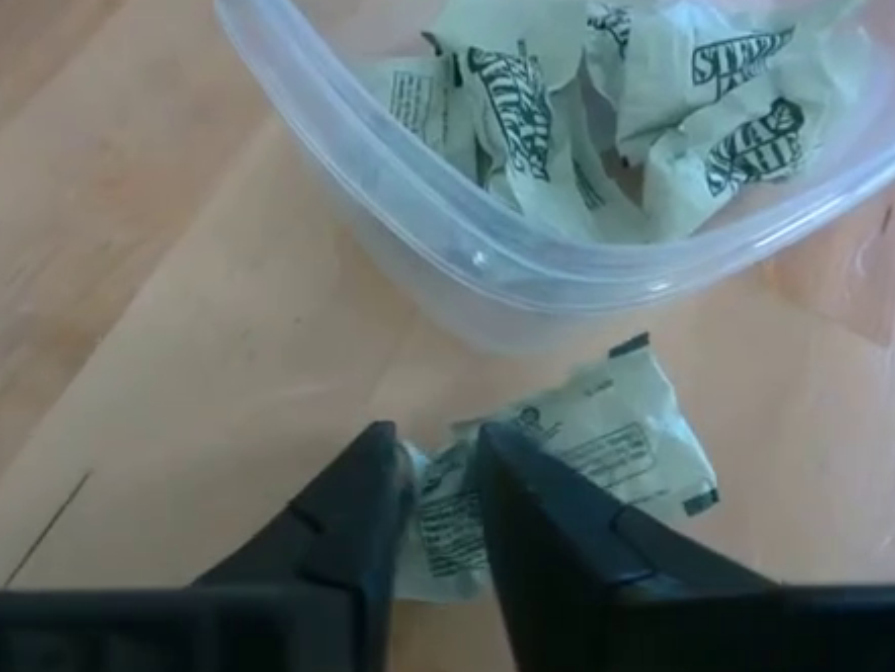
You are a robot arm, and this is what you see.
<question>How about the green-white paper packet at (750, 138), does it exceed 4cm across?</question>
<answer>No.</answer>
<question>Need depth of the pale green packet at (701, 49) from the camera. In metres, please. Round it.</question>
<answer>The pale green packet at (701, 49) sits about 0.13m away.</answer>
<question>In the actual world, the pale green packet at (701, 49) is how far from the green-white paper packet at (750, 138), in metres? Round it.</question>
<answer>Best guess: 0.02m.</answer>
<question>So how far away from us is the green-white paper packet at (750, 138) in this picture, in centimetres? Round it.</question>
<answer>About 12cm from the camera.</answer>
